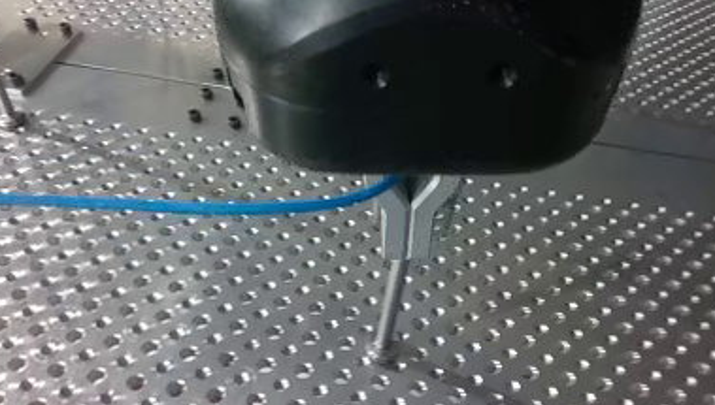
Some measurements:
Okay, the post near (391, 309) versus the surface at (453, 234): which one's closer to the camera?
the post near (391, 309)
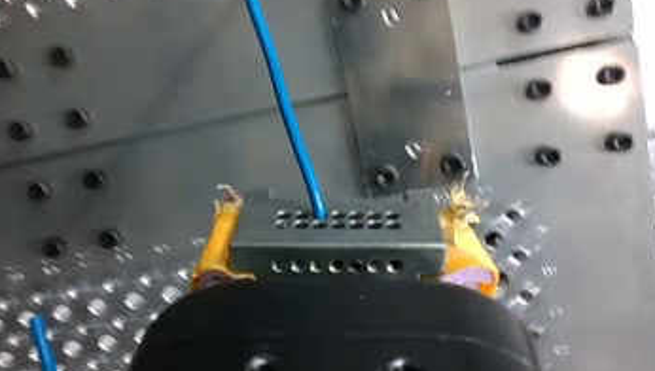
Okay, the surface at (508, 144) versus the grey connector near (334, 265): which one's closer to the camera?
the grey connector near (334, 265)
